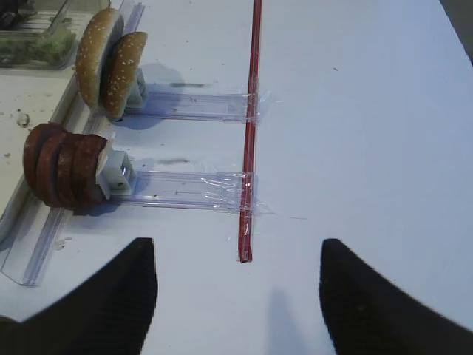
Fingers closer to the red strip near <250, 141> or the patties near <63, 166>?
The patties sit closer.
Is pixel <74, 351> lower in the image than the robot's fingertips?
Yes.
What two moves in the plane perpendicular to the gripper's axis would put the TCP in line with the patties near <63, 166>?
The sideways and vertical offset from the gripper's axis to the patties near <63, 166> is 134 mm to the left and 29 mm down.
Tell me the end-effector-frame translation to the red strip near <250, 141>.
Move 15 mm to the right, 39 mm down and 256 mm forward.
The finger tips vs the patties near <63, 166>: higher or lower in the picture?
In the picture, the finger tips appear lower than the patties near <63, 166>.
